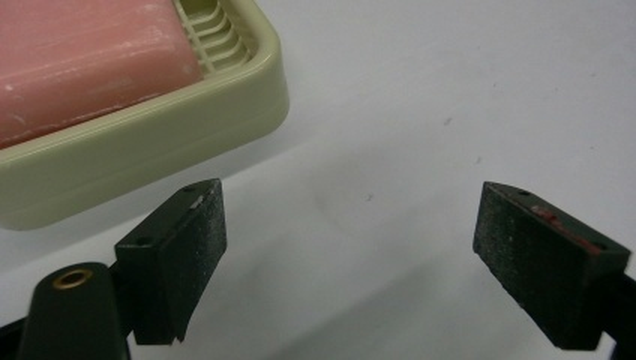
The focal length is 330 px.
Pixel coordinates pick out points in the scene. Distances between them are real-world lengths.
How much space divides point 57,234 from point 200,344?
6.7 cm

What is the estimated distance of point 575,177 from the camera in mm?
136

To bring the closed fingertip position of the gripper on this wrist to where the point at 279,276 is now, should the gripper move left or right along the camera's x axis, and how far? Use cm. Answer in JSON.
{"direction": "left", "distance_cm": 2.3}

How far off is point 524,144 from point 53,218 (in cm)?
19.1

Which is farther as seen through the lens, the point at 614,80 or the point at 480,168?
the point at 614,80

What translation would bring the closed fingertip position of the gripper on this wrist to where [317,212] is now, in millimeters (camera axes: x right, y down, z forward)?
(-10, 5, 11)

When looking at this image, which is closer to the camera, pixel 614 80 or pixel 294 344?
pixel 294 344

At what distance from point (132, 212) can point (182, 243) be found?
6.5 cm

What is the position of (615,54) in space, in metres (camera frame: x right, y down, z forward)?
(0.159, -0.067, 0.173)

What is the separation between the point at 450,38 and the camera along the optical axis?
0.570ft

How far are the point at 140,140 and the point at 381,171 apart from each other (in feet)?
0.295

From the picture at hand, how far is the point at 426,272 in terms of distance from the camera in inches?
4.54

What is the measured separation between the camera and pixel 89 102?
0.101 m

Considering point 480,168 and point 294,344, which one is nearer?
point 294,344

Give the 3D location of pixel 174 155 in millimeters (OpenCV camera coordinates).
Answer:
(-54, -9, 122)

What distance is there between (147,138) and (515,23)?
0.198 meters

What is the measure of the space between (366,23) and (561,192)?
0.409 ft

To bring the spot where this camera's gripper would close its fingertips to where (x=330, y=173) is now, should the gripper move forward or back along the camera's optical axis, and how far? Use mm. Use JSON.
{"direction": "forward", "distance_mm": 19}

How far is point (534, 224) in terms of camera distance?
0.071 m

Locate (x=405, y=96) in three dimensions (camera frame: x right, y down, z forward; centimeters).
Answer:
(4.1, -3.9, 15.3)

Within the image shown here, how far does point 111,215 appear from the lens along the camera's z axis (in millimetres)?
121

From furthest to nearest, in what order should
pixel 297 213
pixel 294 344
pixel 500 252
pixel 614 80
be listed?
pixel 614 80 > pixel 297 213 > pixel 294 344 > pixel 500 252

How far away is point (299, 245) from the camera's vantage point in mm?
118

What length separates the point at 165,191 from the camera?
4.96 inches

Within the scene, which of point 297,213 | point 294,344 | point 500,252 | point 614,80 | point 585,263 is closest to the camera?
point 585,263

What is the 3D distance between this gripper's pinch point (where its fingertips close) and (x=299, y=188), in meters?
0.023

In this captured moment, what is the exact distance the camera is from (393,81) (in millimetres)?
157
